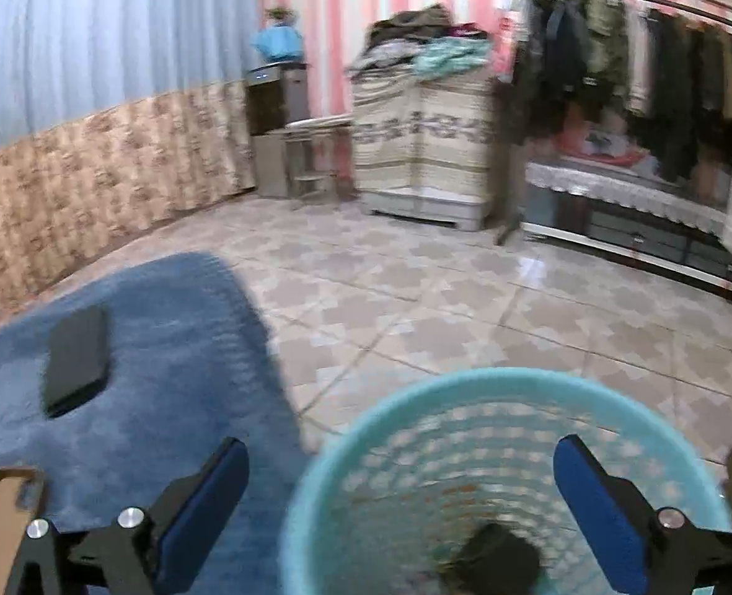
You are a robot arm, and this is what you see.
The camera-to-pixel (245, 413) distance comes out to 0.26 meters.
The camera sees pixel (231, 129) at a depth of 2.65 meters.
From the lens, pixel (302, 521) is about 0.16 meters away.
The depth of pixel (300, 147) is 2.56 meters.
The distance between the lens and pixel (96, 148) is 1.89 meters.
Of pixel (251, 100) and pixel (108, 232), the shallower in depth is pixel (108, 232).
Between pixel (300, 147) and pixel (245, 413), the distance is 2.60 meters.
